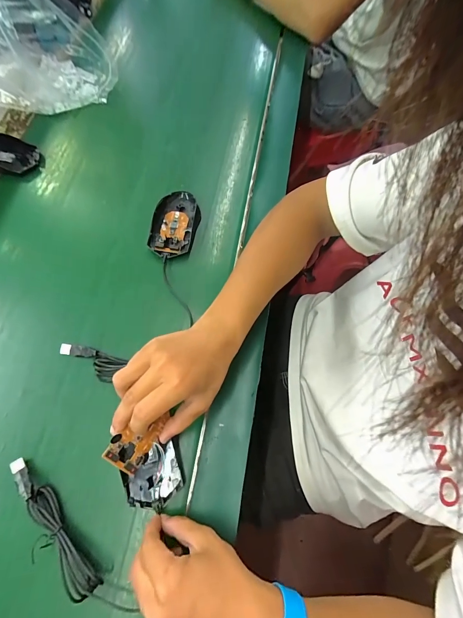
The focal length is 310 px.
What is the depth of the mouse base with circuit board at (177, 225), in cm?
45.0
